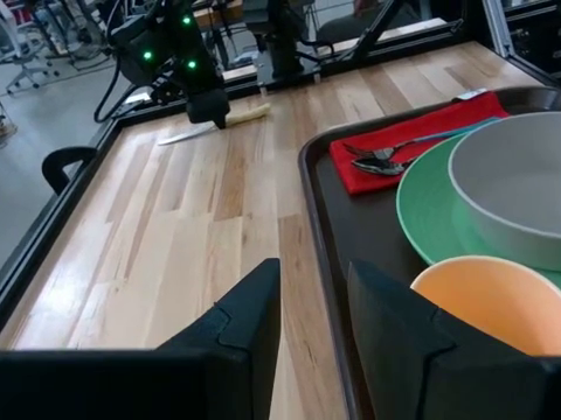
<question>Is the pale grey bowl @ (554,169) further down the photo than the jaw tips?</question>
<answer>no</answer>
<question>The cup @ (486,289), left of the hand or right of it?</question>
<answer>right</answer>
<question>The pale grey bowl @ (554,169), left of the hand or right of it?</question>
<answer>right</answer>
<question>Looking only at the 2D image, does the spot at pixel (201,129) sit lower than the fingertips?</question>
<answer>no</answer>
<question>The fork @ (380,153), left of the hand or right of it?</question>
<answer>right</answer>
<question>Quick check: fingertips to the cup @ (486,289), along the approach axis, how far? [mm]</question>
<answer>approx. 114 millimetres</answer>
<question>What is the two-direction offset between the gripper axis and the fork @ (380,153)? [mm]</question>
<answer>right: 111 millimetres, down: 39 millimetres</answer>
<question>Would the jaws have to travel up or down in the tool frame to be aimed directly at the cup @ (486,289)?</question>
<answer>down</answer>
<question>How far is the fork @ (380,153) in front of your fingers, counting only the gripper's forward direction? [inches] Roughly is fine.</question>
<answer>approx. 15 inches</answer>
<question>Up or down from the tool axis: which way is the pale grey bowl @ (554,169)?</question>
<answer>down</answer>
